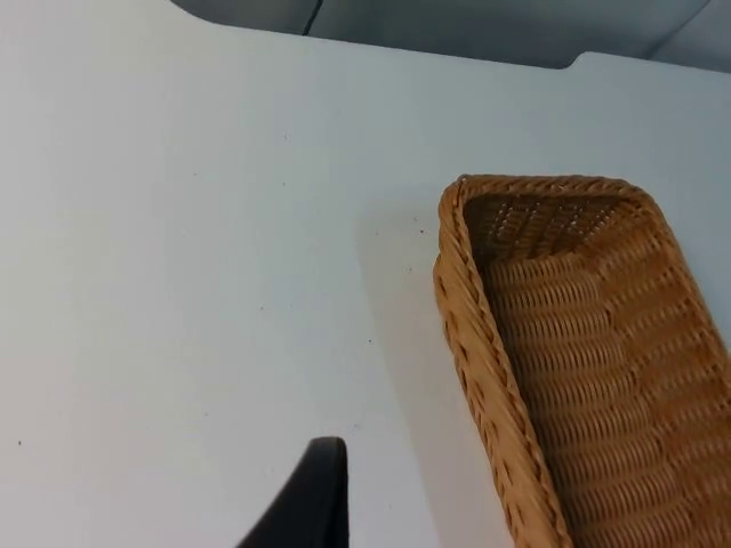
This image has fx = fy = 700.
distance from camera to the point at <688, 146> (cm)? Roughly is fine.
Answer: 72 cm.
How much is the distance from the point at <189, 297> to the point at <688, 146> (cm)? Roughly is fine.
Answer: 55 cm.
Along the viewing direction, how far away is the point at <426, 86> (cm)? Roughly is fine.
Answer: 59 cm.
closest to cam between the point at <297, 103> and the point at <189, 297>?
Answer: The point at <189, 297>.
